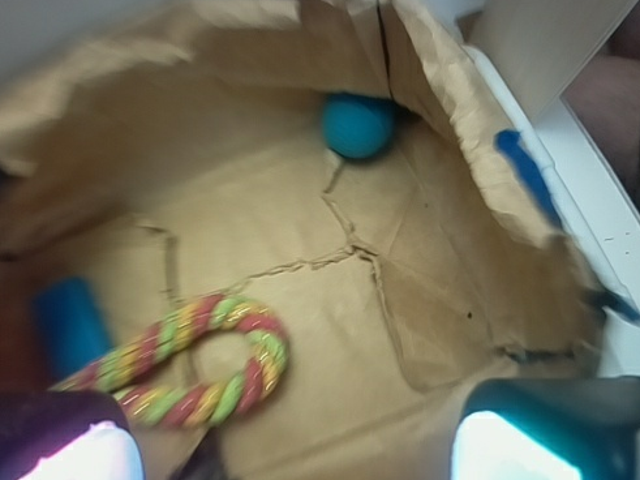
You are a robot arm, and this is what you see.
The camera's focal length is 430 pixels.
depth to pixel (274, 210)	249 mm.
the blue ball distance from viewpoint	234 mm.
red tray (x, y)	Not visible.
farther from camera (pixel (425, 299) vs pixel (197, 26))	Pixel (425, 299).
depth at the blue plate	Can't see any blue plate.
